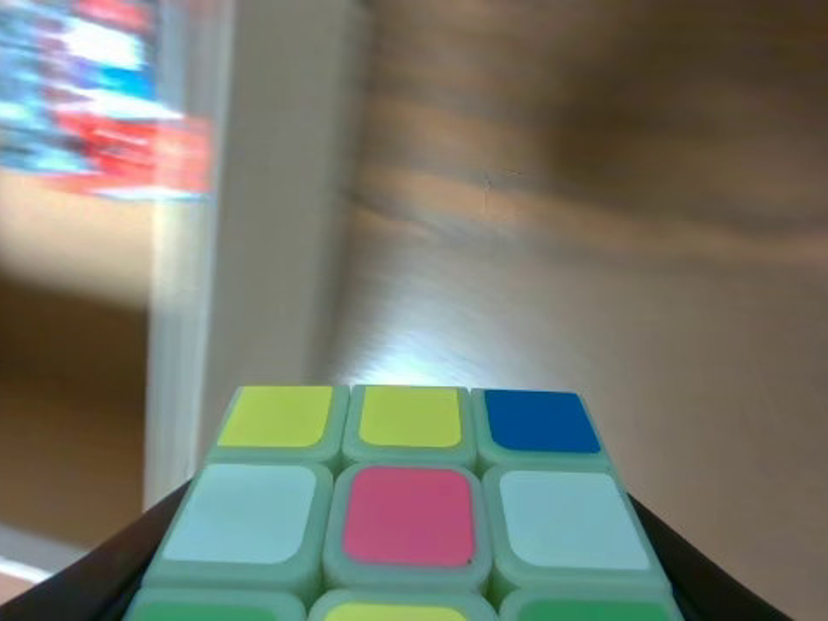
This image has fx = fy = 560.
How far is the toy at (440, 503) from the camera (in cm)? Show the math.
Actual size ≈ 5.9 cm
Endpoints: (181, 503), (630, 503)
Apparent size = 630 − 181 = 449 px
Distance from the camera = focal length × actual size ÷ apparent size = 560 × 5.9 ÷ 449 = 7.4 cm
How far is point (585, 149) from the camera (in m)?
0.200
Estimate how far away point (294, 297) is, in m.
0.211
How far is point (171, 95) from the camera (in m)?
0.219
